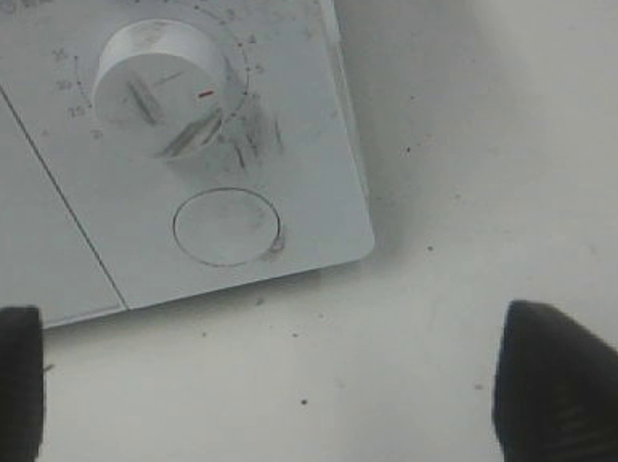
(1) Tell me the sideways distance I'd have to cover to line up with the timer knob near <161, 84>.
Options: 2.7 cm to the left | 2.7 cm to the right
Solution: 2.7 cm to the left
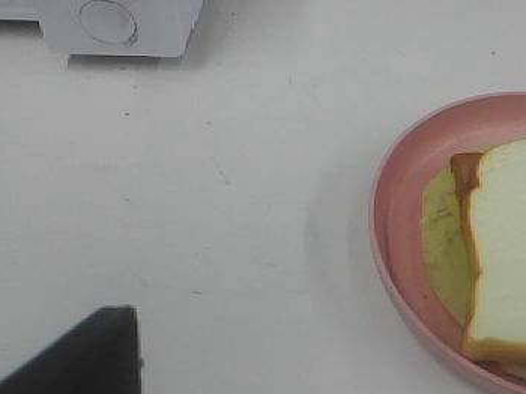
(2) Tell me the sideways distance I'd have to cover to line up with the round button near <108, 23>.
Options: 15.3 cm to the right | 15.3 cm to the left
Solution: 15.3 cm to the left
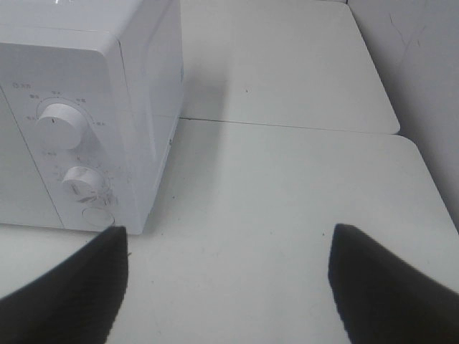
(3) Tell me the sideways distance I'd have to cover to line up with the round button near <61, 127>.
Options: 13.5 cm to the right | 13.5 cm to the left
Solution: 13.5 cm to the left
